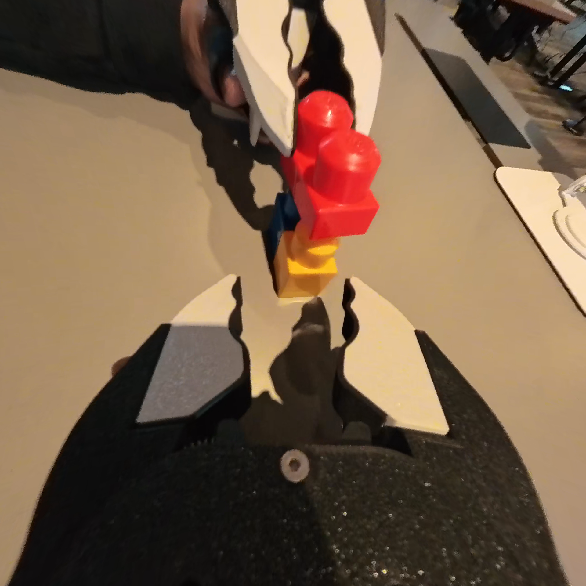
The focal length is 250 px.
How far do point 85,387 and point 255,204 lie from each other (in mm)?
167

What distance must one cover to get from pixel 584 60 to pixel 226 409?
5338mm

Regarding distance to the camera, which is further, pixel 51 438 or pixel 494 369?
pixel 494 369

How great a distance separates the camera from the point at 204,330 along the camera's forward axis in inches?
3.37

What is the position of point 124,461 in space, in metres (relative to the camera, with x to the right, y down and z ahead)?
(-0.036, 0.036, 0.052)

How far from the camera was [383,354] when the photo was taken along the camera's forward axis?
0.255 ft

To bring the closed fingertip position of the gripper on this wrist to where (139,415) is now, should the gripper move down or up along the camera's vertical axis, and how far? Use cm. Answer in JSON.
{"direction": "down", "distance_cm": 4.1}

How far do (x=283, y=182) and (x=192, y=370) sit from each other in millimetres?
200

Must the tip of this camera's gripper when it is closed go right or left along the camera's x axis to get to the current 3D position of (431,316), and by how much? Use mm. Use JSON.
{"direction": "right", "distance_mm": 115}

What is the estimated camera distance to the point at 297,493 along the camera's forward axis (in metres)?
0.045

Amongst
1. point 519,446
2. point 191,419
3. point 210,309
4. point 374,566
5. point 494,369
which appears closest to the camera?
point 374,566

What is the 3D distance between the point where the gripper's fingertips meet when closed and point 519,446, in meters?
0.202

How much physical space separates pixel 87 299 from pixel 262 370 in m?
0.114

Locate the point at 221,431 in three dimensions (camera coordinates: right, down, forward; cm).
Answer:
(-1.7, 3.2, 5.7)

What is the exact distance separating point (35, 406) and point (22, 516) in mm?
45

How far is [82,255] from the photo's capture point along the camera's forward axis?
0.157 metres

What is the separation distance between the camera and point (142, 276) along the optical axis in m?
0.161

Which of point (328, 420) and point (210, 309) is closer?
point (210, 309)

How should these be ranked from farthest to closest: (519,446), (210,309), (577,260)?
(577,260) → (519,446) → (210,309)

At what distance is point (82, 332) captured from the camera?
0.140 metres

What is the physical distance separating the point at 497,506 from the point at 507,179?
0.407 m

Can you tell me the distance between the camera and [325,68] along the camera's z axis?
14.5cm

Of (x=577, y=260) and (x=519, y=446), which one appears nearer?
(x=519, y=446)

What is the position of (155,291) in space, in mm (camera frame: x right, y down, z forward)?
(-89, -1, 159)

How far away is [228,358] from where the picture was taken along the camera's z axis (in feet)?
0.248

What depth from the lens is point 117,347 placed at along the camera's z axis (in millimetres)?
141

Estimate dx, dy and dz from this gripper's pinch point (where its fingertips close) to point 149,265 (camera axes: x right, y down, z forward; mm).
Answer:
(-96, -8, 22)
